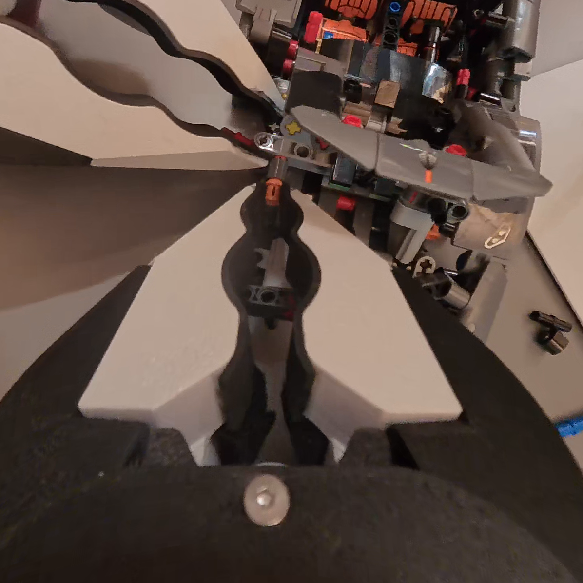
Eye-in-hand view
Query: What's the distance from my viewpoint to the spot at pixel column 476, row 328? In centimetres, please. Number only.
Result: 14.8
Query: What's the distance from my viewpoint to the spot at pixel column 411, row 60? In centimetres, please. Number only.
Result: 13.9
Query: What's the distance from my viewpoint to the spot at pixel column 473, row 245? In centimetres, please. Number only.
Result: 13.0
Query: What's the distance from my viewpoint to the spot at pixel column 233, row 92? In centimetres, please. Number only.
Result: 12.9
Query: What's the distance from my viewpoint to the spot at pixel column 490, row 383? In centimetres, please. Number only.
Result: 7.4
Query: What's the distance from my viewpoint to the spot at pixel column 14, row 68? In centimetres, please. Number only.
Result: 8.8
